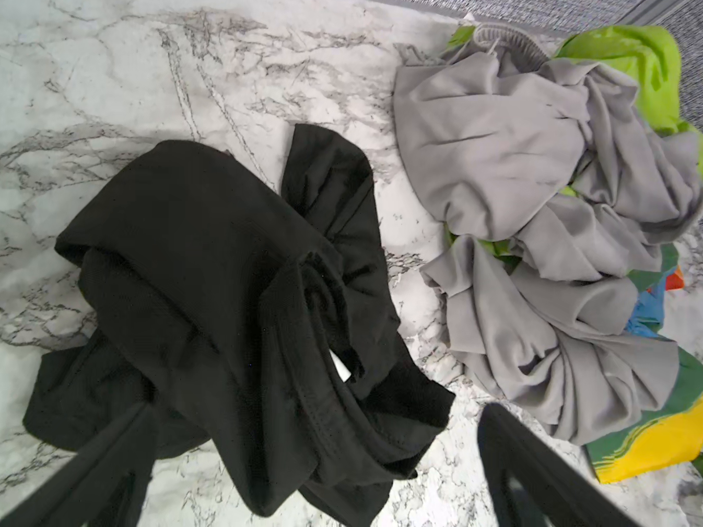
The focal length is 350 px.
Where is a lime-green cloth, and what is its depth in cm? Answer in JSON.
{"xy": [638, 51], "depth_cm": 38.1}
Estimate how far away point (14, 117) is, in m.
0.251
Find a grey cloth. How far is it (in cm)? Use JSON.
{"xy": [540, 342], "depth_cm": 31.3}
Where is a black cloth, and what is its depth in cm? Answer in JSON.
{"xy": [234, 282], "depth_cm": 19.2}
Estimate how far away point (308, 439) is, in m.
0.177
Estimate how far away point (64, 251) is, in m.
0.204
